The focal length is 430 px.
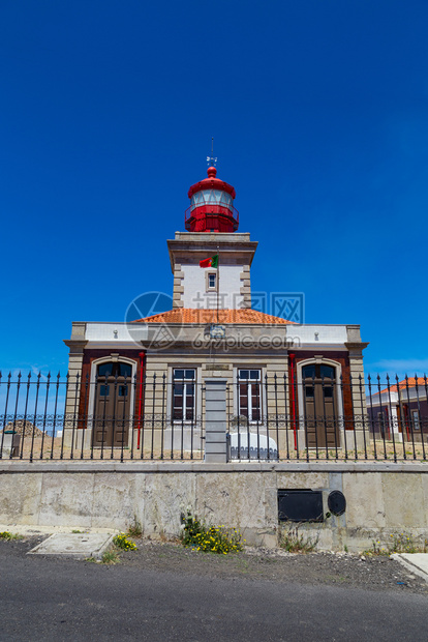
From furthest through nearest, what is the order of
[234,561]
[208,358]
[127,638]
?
1. [208,358]
2. [234,561]
3. [127,638]

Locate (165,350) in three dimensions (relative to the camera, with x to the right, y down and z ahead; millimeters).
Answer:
(-1832, 1123, 16281)

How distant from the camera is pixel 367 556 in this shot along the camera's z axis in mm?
7105

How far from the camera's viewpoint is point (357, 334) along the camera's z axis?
17.2 metres

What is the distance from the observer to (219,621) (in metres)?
4.36

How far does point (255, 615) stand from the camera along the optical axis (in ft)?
15.0

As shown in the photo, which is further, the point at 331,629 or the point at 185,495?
the point at 185,495

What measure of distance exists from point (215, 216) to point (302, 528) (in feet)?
65.8

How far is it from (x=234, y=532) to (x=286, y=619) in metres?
2.84

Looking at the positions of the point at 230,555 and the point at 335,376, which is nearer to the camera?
the point at 230,555

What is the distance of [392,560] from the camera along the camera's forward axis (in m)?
6.86

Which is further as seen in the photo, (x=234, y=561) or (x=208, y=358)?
(x=208, y=358)

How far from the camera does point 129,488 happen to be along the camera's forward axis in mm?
7410

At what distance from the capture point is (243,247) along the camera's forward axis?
2184 centimetres

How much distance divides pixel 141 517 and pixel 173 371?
354 inches

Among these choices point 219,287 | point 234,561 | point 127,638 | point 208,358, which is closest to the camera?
point 127,638

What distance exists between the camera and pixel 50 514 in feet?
24.1

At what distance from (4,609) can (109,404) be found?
40.5 ft

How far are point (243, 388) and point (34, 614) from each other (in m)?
12.3

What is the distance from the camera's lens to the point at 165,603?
4.72m

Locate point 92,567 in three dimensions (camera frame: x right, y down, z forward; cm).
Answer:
(-161, 327, 567)

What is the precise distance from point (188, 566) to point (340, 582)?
2102 mm

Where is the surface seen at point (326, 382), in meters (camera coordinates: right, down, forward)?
(4.34, 2.38, 16.52)
